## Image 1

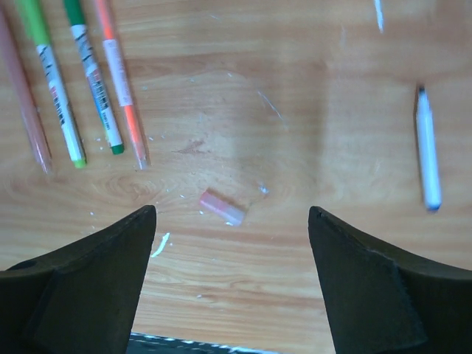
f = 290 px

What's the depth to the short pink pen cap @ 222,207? about 242 mm
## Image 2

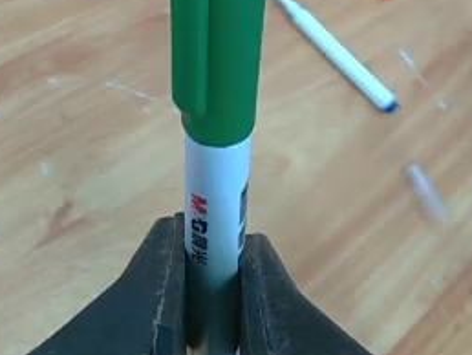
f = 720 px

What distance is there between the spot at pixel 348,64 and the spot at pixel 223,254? about 269 mm
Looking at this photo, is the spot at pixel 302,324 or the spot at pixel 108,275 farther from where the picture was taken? the spot at pixel 108,275
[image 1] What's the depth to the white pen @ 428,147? about 190 mm
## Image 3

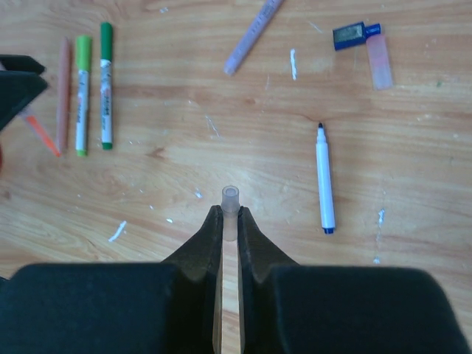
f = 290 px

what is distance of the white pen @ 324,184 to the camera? about 223 mm
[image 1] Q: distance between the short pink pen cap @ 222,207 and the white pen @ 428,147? about 156 mm
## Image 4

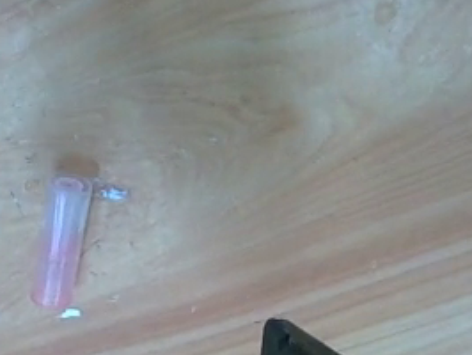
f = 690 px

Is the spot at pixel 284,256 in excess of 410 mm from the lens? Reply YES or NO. NO
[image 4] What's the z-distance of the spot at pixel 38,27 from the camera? about 173 mm
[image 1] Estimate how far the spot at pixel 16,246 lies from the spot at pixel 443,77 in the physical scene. about 412 mm
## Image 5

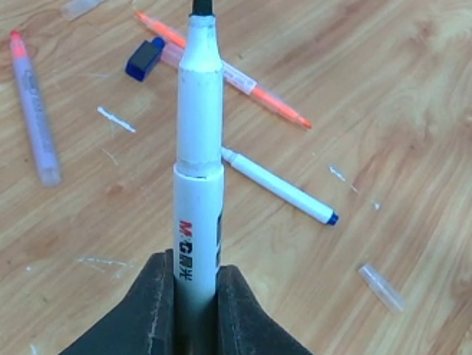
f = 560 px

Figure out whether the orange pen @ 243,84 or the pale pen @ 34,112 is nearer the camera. the pale pen
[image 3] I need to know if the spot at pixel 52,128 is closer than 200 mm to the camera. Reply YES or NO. NO
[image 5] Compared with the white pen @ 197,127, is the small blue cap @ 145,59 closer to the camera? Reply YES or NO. NO
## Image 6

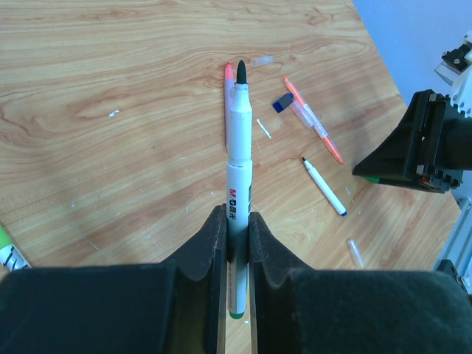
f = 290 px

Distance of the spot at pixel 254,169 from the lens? about 297 mm
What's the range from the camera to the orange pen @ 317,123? about 364 mm
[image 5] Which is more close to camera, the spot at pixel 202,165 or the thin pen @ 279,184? the spot at pixel 202,165
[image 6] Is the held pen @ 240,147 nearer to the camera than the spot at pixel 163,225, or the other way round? the held pen @ 240,147
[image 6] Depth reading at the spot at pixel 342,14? about 512 mm
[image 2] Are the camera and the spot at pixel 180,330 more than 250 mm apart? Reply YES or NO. NO
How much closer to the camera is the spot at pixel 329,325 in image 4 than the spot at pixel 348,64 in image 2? 160 mm
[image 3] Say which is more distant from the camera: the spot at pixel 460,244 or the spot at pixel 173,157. the spot at pixel 173,157
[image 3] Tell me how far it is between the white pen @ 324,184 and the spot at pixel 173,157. about 149 mm
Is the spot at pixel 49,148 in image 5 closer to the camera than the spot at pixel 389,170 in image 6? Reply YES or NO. YES
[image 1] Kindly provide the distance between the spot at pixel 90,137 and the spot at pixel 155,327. about 202 mm
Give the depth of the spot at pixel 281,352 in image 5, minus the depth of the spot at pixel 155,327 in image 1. -212 mm
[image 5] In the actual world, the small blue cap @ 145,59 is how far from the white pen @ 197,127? about 255 mm
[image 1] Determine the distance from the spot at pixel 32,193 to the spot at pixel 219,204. about 189 mm
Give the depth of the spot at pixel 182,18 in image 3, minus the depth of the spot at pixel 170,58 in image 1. 74 mm
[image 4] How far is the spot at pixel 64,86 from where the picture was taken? about 179 mm
